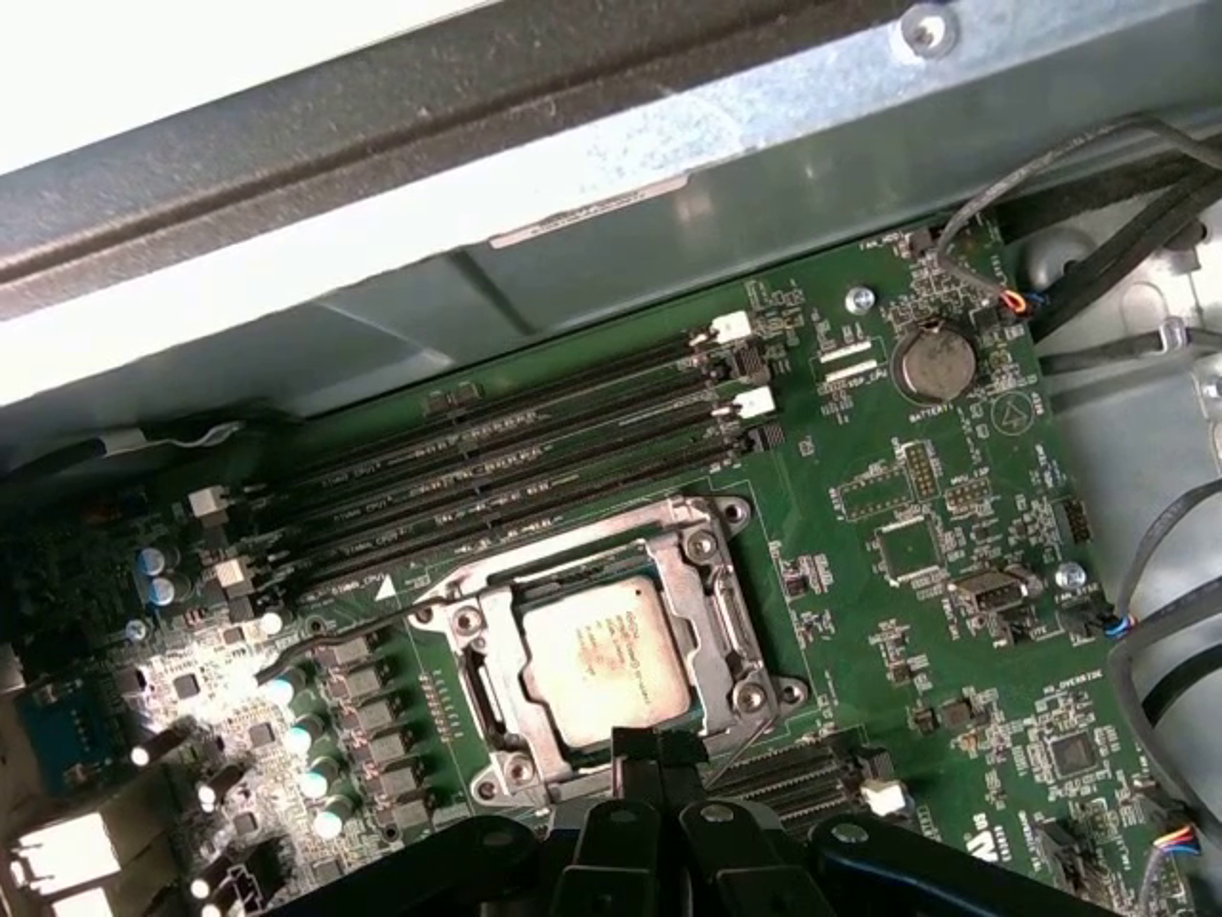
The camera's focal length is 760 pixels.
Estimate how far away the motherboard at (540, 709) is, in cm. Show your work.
Real span ≈ 28.3 cm
Edges: (167, 818), (1089, 549)
Span in the image = √((1089 - 167)² + (818 - 549)²) = 960 px
Depth = focal length × real span / span in the image = 760 × 28.3 / 960 = 22.4 cm
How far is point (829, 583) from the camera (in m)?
0.22
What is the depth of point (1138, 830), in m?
0.22
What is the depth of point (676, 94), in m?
0.07
